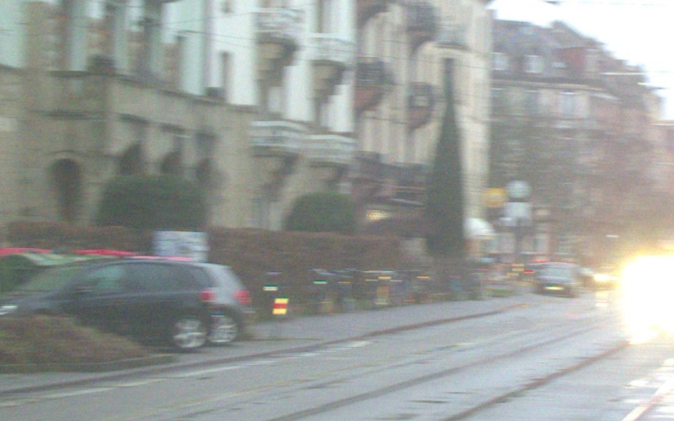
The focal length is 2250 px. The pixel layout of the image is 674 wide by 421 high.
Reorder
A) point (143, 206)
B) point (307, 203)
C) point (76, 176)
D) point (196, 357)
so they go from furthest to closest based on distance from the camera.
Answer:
1. point (307, 203)
2. point (76, 176)
3. point (143, 206)
4. point (196, 357)

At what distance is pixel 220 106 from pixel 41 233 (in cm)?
1278

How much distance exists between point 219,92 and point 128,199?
1130 centimetres

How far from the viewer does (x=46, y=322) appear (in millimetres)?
28973

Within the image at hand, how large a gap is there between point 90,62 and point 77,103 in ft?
9.08

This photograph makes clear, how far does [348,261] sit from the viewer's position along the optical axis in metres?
54.3

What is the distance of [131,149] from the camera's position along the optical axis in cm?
5055

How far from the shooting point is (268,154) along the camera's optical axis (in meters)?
69.4

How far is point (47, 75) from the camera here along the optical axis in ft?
165

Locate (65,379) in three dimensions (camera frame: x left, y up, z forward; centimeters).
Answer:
(318, -197, 2635)

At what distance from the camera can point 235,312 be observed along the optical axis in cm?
3800

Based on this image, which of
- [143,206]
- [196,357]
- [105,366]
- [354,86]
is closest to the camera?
[105,366]

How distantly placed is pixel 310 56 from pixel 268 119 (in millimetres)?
3603

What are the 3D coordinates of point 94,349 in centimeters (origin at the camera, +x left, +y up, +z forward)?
(310, -177, 2875)

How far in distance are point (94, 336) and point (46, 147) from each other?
71.0 ft

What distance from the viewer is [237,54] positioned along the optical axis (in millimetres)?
65954

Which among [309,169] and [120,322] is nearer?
[120,322]

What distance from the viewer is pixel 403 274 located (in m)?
60.1

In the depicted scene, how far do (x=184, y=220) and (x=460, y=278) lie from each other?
85.6ft

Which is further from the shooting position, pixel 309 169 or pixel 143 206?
pixel 309 169

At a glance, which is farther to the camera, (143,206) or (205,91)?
(205,91)

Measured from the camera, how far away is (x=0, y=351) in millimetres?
28205

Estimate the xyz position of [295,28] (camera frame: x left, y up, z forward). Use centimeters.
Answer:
(127, 558, 6951)
